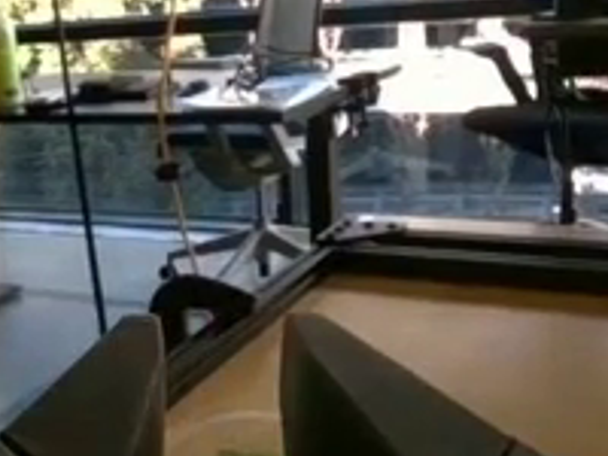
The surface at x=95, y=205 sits 3.62 m from the camera.
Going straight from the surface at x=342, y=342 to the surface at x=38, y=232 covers 3.79 m.
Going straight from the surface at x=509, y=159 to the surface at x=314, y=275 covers 2.60 m.
